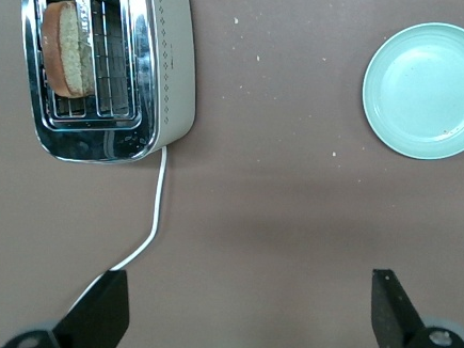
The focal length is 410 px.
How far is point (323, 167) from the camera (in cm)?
64.4
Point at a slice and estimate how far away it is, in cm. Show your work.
Location: (66, 50)
Edge pixels: (60, 3), (73, 98)
Apparent size = √((73 - 60)² + (98 - 3)²) = 96 px
Physical size ≈ 10.0 cm
Depth = focal length · physical size / apparent size = 410 · 10.0 / 96 = 42.7 cm
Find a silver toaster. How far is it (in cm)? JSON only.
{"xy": [132, 8], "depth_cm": 45.2}
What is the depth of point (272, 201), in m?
0.656
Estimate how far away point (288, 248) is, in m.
0.664
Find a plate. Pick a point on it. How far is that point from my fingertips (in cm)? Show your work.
Where the fingertips would meet: at (251, 278), depth ≈ 16.4 cm
Plate: at (431, 90), depth ≈ 61.0 cm
Ahead = object depth - fingertip depth = 61.0 - 16.4 = 44.6 cm
Right of the fingertips ≈ 23.7 cm
Down from the fingertips ≈ -10.9 cm
Distance = √(ahead² + right² + down²) = √(44.6² + 23.7² + (-10.9)²) = 51.7 cm
